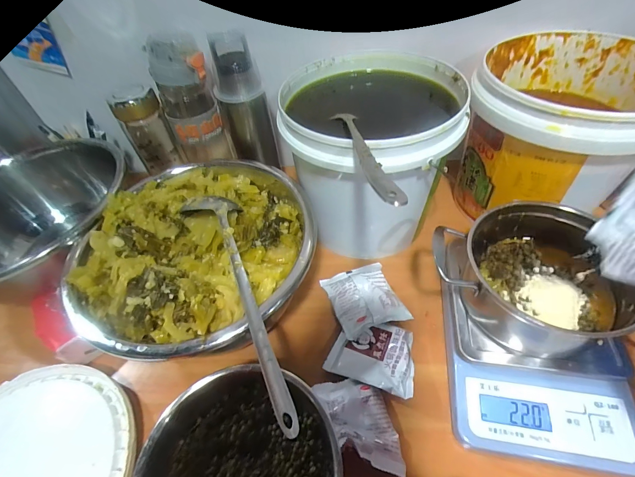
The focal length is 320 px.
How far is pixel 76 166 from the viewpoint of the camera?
0.45 m

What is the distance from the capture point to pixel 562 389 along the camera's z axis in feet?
1.02

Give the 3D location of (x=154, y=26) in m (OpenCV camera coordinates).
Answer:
(-0.215, -0.280, 0.423)

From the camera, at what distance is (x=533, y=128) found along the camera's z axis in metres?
0.33

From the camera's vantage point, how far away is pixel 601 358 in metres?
0.31

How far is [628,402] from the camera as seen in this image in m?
0.30

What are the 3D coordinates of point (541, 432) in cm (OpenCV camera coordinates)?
(20.4, 17.7, 29.3)

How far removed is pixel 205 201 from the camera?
1.152 ft

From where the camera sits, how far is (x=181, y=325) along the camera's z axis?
28.8cm

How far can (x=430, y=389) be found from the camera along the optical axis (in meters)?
0.34

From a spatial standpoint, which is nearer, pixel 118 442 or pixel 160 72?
pixel 118 442

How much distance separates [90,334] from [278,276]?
0.24 metres

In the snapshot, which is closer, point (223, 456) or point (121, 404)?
point (223, 456)

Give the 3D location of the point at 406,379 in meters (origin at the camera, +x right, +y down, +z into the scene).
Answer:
(0.090, 0.142, 0.324)

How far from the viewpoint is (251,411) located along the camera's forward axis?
293mm

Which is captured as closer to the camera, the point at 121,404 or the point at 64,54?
the point at 121,404

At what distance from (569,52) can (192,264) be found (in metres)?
0.55

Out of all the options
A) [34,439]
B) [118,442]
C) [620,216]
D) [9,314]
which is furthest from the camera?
[9,314]

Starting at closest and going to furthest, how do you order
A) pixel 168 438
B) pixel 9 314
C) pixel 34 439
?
1. pixel 168 438
2. pixel 34 439
3. pixel 9 314

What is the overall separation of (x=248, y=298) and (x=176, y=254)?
111 millimetres

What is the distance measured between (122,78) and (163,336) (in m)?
0.49

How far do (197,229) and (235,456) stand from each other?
22.9 centimetres

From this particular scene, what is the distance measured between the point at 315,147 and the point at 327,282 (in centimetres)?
18.2
